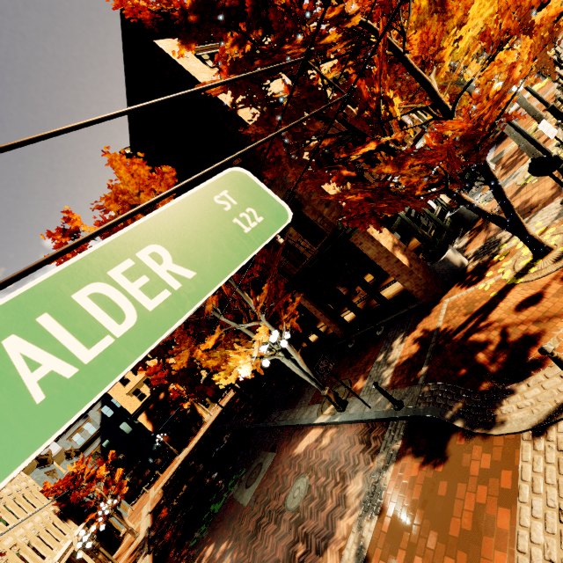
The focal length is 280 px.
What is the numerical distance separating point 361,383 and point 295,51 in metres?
9.47

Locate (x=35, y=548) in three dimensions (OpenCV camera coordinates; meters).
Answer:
(-15.11, 16.41, 17.30)

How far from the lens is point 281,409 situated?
14.7m

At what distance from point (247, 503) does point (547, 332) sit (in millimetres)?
10903

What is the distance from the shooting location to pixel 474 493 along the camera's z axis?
434cm

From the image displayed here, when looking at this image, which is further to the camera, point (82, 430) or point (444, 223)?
point (82, 430)

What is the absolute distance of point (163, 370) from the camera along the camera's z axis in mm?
36781

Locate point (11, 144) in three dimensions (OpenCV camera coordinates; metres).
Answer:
(-1.18, -0.60, 1.23)

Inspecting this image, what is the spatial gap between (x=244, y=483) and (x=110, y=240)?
14.0 meters

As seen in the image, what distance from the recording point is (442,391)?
6.24 meters

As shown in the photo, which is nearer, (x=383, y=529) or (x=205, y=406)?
(x=383, y=529)

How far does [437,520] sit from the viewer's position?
14.8ft

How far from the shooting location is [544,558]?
3238 millimetres

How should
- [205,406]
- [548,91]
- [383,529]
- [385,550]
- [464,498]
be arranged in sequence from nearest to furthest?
[464,498]
[385,550]
[383,529]
[548,91]
[205,406]

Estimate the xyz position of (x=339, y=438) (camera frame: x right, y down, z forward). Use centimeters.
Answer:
(175, 477, 855)

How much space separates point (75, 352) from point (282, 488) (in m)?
10.5

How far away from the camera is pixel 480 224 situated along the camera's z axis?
10945mm

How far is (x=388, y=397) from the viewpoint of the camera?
22.9ft

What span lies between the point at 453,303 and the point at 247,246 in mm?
8864

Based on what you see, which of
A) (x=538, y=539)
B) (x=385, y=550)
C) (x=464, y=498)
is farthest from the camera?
(x=385, y=550)

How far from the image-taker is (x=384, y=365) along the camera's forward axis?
9.15 meters

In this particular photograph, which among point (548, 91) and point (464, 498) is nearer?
point (464, 498)

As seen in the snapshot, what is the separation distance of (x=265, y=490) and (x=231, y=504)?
8.89 ft
